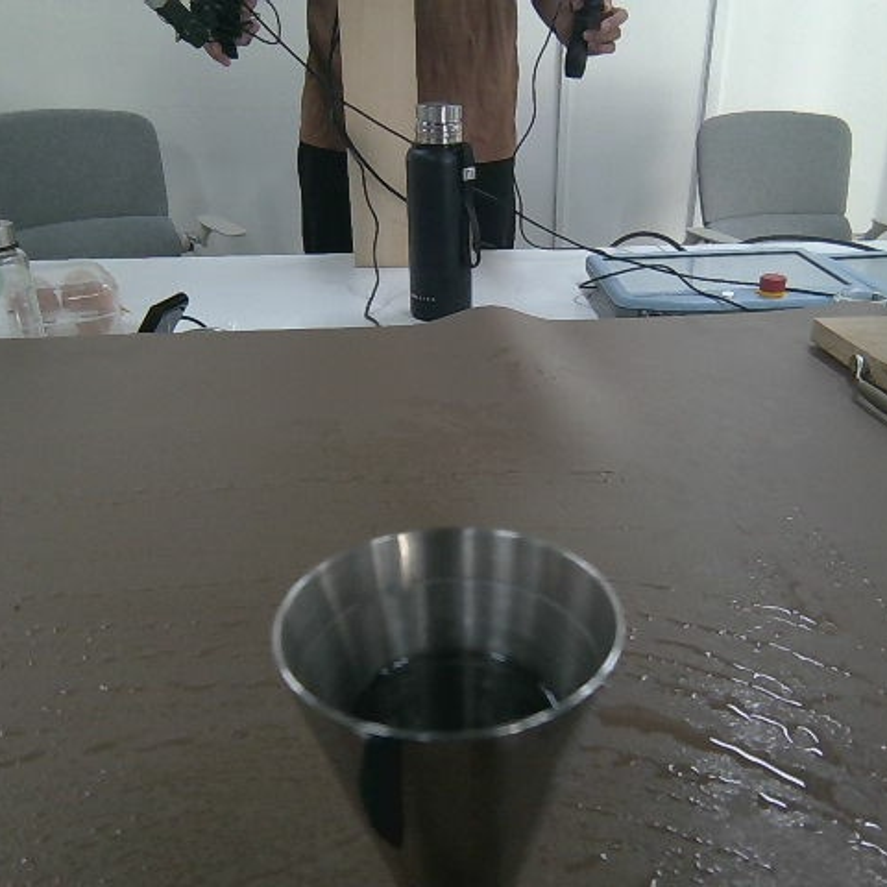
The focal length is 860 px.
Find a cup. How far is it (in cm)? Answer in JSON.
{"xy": [442, 655], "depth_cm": 14.0}
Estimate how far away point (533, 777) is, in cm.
11.1
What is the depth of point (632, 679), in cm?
28.0
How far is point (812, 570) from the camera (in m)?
0.337
